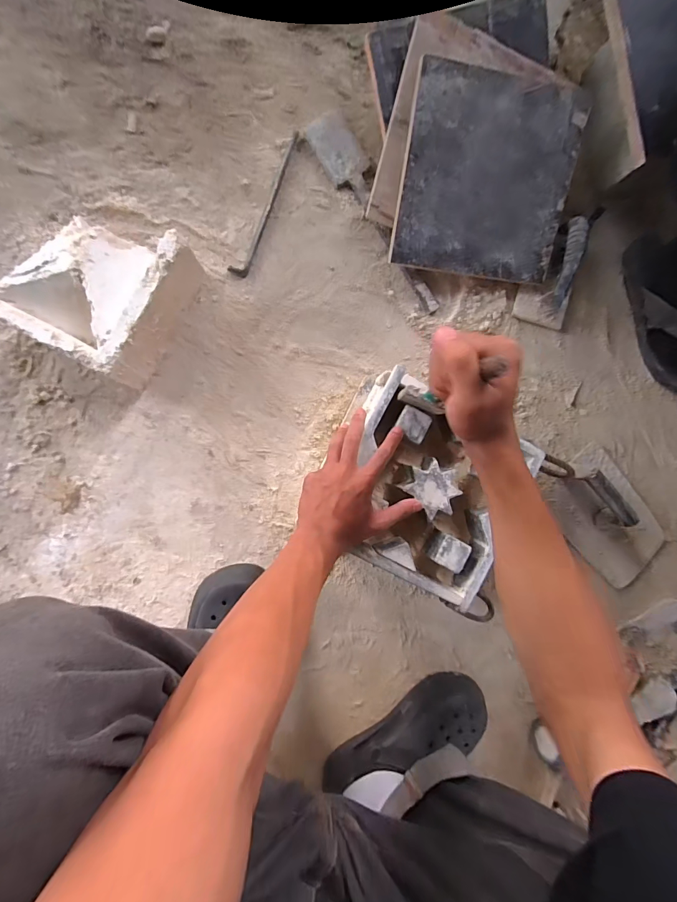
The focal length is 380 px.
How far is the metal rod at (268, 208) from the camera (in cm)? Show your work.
Edges: (301, 136), (233, 276)
Actual span ≈ 22.6 cm
Apparent span = √((301 − 233)² + (276 − 136)²) = 156 px
Distance = focal length × actual span / apparent span = 380 × 22.6 / 156 = 55.1 cm
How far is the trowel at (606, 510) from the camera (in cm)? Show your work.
Edges: (569, 462), (647, 566)
Actual span ≈ 20.8 cm
Apparent span = √((647 − 569)² + (566 − 462)²) = 130 px
Distance = focal length × actual span / apparent span = 380 × 20.8 / 130 = 60.8 cm
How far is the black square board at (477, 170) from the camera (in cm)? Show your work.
Edges: (507, 73), (469, 277)
Actual span ≈ 29.1 cm
Apparent span = √((507 − 469)² + (277 − 73)²) = 208 px
Distance = focal length × actual span / apparent span = 380 × 29.1 / 208 = 53.2 cm
